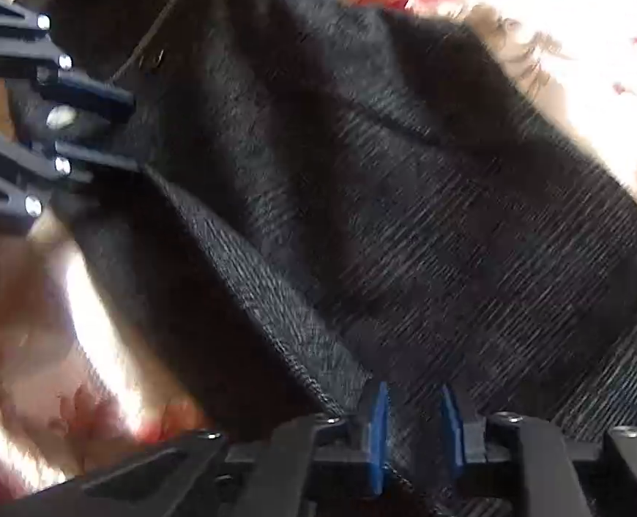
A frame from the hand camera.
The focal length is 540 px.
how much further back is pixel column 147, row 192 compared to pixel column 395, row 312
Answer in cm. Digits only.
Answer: 4.4
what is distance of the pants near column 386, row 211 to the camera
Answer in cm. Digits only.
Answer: 22.4
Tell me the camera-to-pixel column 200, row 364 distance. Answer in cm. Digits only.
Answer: 21.8
